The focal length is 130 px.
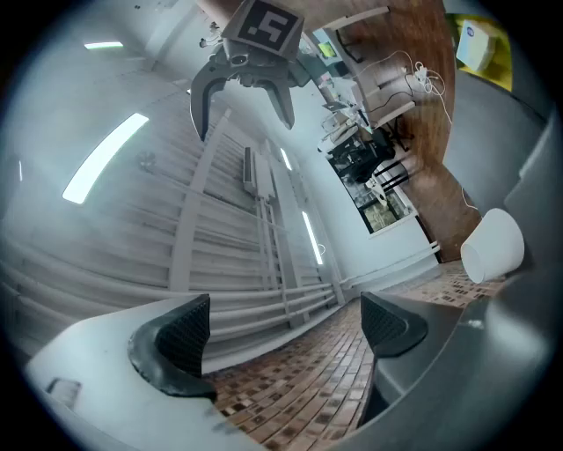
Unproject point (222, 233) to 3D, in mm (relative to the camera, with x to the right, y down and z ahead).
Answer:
(-875, 100, 1738)

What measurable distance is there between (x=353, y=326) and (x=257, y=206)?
88.90 inches

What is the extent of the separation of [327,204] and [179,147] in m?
4.191

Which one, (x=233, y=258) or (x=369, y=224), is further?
(x=369, y=224)

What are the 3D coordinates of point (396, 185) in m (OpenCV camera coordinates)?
(2.498, -0.928, 2.389)

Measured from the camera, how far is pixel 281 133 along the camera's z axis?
13.907 ft

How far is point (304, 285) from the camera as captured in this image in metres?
2.686

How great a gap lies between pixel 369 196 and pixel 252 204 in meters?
3.465

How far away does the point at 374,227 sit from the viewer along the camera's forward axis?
328.7 centimetres

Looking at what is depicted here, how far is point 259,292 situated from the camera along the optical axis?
4.224ft

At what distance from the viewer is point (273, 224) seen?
209.9cm

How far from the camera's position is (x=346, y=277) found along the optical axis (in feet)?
10.682

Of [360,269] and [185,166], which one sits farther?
[360,269]

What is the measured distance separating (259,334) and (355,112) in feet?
9.486

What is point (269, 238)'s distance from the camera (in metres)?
2.118

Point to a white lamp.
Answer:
[493,246]

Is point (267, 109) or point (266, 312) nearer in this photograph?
point (266, 312)

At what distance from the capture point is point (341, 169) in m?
4.539
